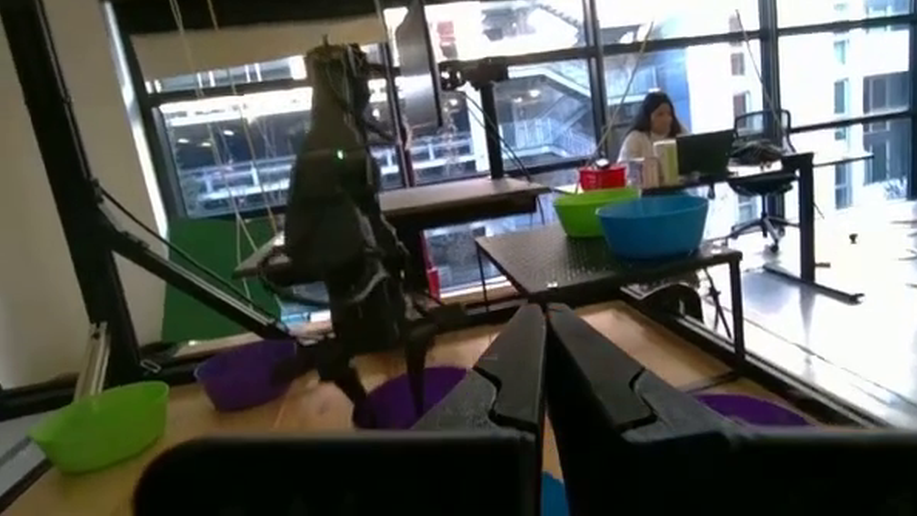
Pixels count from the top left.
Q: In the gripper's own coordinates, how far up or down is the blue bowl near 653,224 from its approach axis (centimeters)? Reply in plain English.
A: You'd move 10.2 cm down.
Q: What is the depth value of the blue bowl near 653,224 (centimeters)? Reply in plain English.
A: It's 49.0 cm away.
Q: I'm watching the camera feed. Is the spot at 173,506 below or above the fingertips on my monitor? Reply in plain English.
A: The spot at 173,506 appears below the fingertips in the frame.
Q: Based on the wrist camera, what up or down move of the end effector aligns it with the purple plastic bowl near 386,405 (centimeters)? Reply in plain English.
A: About 26.3 cm down.
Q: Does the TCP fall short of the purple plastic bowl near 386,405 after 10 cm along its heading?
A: Yes.
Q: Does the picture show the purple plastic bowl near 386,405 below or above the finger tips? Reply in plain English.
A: In the picture, the purple plastic bowl near 386,405 is below the finger tips.
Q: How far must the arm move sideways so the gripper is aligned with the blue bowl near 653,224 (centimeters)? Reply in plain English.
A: 13.9 cm right, approximately.
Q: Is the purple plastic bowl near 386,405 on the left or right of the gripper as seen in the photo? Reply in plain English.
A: My answer: left.
